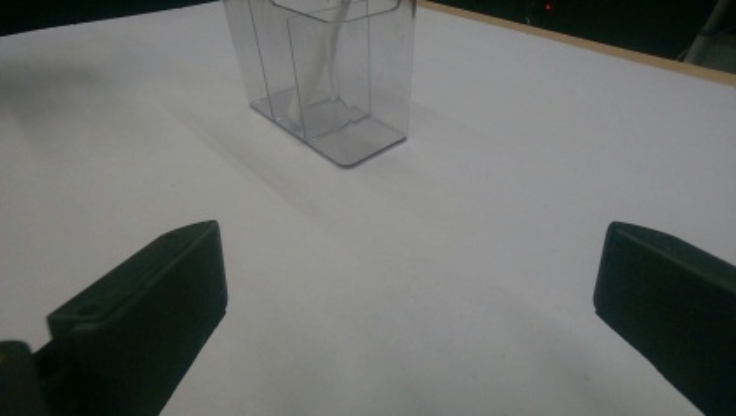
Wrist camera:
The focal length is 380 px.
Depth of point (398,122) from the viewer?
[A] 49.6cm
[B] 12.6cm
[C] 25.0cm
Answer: C
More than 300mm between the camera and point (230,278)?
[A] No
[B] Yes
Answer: A
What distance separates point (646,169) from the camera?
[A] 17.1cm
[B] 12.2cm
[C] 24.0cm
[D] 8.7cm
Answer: C
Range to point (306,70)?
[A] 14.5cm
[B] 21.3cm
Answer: B
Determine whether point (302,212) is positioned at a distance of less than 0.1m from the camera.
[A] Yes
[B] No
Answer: B
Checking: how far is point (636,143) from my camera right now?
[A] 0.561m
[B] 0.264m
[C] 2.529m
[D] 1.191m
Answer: B
